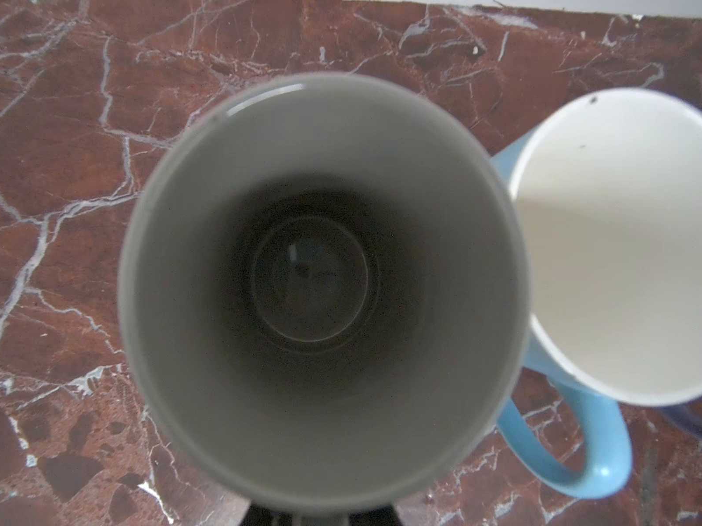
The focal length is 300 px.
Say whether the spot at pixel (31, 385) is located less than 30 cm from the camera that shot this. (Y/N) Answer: Y
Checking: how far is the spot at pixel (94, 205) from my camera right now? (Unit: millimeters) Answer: Looks like 155 mm.
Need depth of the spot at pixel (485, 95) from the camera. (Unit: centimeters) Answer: Depth: 20.9 cm.
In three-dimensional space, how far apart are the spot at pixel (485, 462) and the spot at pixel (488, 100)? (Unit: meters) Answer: Roughly 0.215 m in a straight line.
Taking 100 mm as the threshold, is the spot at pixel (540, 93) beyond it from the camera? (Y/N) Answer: Y
